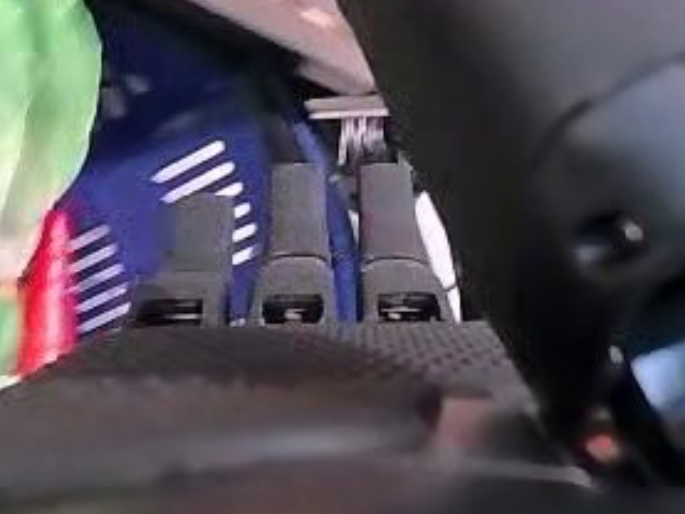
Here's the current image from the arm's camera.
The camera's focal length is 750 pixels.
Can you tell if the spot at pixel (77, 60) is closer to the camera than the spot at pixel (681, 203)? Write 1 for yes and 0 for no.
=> 0
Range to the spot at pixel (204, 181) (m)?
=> 0.490 m
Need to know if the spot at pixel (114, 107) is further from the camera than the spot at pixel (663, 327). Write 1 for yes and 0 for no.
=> 1
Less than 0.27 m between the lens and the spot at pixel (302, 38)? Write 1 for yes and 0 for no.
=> 0
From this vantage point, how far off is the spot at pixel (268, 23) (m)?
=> 0.418 m
